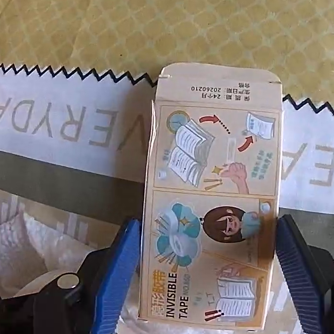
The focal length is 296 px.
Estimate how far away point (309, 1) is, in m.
0.14
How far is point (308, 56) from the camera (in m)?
0.14
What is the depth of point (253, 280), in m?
0.12
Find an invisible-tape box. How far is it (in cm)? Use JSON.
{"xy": [211, 200], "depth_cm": 11.9}
